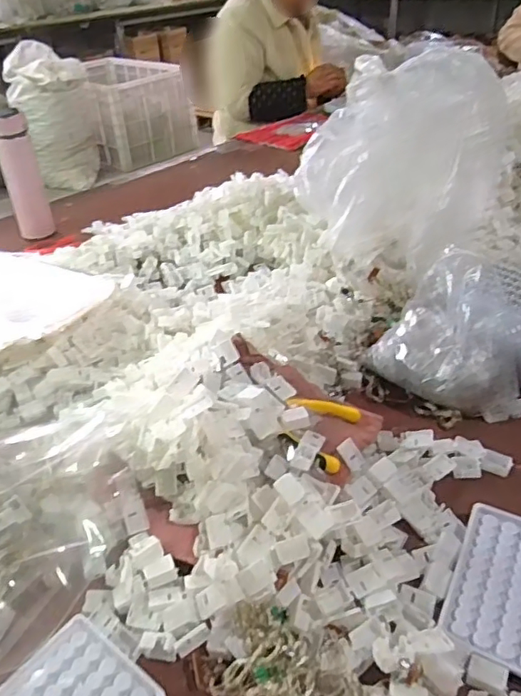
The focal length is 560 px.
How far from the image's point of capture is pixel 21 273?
0.79 m

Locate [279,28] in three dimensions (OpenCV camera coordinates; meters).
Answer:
(0.057, -0.950, 1.660)

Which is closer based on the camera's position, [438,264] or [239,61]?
[438,264]

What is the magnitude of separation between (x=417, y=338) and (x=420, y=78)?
34.5 cm

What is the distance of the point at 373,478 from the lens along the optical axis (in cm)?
52.0

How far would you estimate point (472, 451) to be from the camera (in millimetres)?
572

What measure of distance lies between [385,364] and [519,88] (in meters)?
0.90

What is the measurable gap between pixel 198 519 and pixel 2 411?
314 mm

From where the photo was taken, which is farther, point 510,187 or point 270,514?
point 510,187

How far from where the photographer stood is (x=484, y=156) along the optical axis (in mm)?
762

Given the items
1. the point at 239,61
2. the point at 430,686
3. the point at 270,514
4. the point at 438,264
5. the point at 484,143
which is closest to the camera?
the point at 430,686

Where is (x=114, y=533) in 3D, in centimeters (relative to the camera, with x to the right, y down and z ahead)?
(-13.3, 16.7, 51.1)

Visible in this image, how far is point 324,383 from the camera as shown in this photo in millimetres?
651

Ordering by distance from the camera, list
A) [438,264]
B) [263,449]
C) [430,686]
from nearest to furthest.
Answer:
[430,686], [263,449], [438,264]

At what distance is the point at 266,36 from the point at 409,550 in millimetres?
1618

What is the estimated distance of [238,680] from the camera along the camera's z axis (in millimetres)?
401

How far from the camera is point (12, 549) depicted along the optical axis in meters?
0.47

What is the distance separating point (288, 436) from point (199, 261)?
0.47 metres

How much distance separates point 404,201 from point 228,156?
714 mm

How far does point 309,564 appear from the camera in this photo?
1.499 feet

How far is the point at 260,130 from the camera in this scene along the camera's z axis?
1.60 meters

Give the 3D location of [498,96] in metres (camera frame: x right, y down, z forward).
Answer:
(0.306, -0.323, 0.730)

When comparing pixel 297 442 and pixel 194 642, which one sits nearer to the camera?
pixel 194 642
